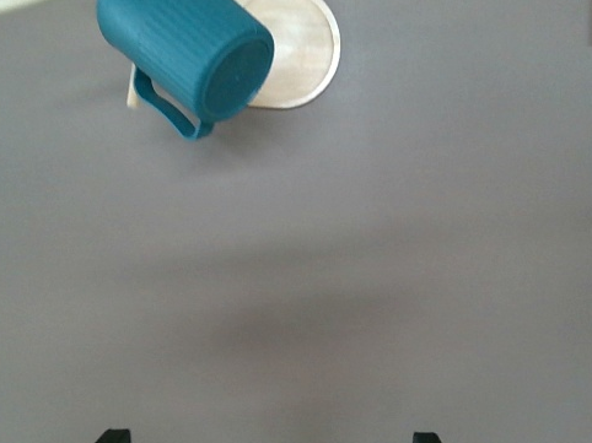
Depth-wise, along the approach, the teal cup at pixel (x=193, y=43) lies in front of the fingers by 14.5cm.
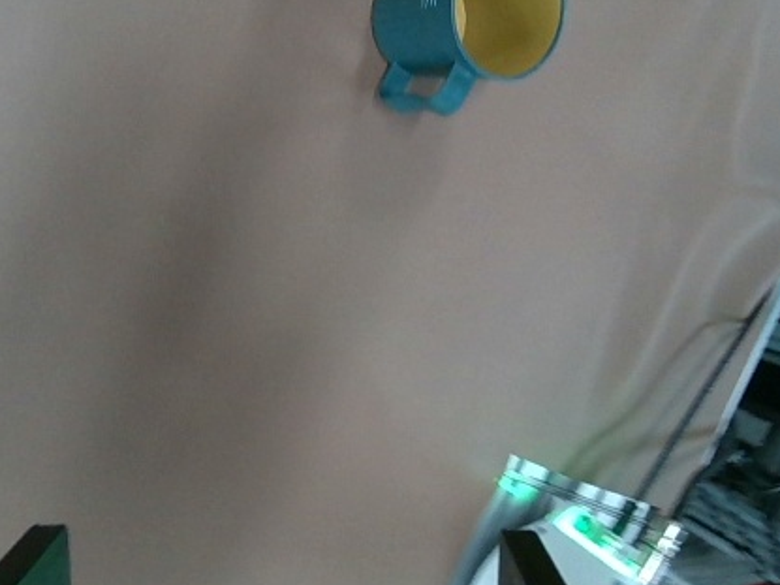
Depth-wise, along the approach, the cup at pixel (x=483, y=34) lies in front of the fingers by 31.8cm.
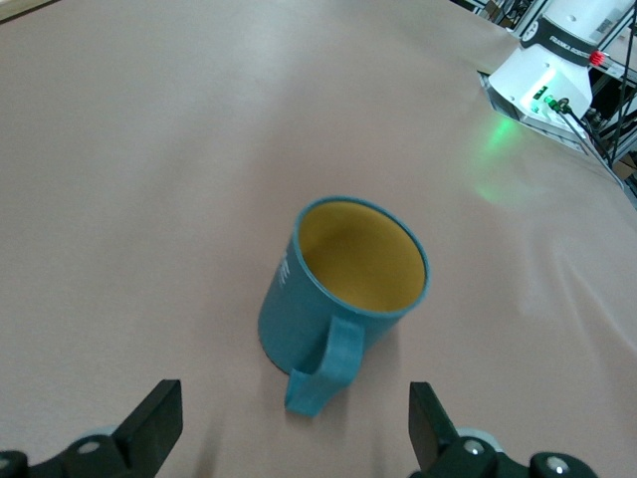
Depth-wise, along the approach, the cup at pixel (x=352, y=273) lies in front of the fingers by 10.4cm.
